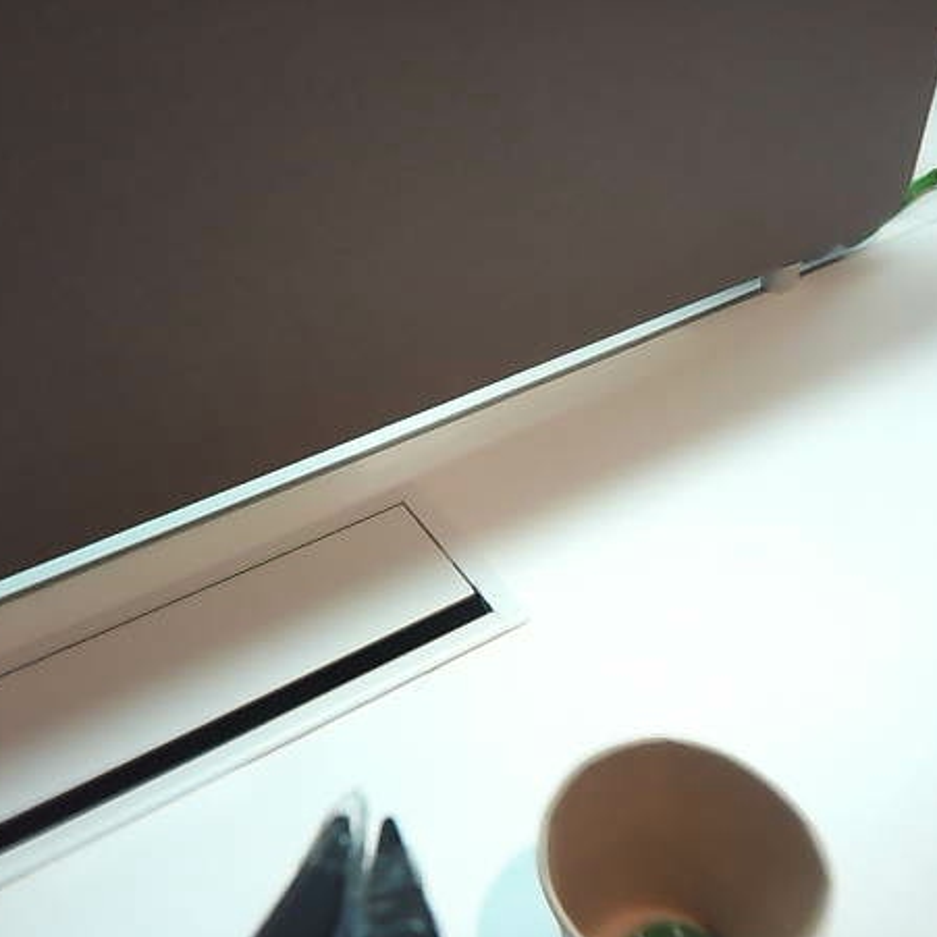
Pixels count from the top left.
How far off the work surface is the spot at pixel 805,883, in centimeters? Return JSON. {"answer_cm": 8.4}
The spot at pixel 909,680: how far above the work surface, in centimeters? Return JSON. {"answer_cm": 0.0}
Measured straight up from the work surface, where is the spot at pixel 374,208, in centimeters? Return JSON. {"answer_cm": 15.0}
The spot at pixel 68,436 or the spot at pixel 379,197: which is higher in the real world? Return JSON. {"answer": "spot at pixel 379,197"}
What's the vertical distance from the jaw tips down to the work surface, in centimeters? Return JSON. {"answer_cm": 24.8}
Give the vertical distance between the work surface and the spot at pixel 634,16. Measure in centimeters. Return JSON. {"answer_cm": 20.3}
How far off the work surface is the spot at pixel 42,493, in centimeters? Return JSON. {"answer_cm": 6.3}
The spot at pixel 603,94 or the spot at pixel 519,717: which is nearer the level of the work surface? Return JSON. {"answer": "spot at pixel 519,717"}
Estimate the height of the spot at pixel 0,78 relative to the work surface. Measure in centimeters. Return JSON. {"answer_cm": 23.9}
